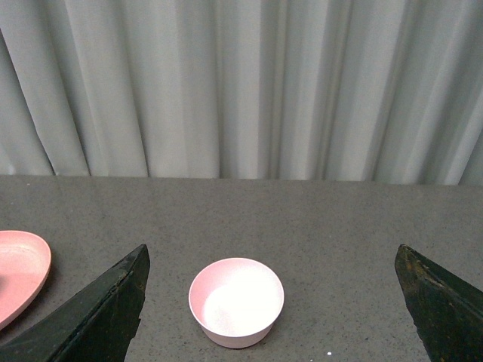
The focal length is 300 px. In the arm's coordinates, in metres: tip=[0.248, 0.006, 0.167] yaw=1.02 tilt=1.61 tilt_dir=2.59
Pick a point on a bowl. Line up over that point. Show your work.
Bowl: at (235, 301)
Where the gripper would land: below the image
Error right in the image ≈ -0.021 m
Error up in the image ≈ 0.220 m
Image right, in the arm's axes = (cos(yaw), sin(yaw)) = (cos(1.02), sin(1.02)) = (0.523, 0.852)
Image up, in the arm's axes = (-sin(yaw), cos(yaw)) = (-0.852, 0.523)
Move = error right × image right + error up × image up = -0.021 × (0.523, 0.852) + 0.220 × (-0.852, 0.523) = (-0.198, 0.097) m
Target = tip + move = (0.248, 0.006) + (-0.198, 0.097) = (0.050, 0.103) m
Length of the move = √((-0.198)² + 0.097²) = 0.220 m
Already lined up (within 0.02 m)? 0.220 ≥ 0.02, so no
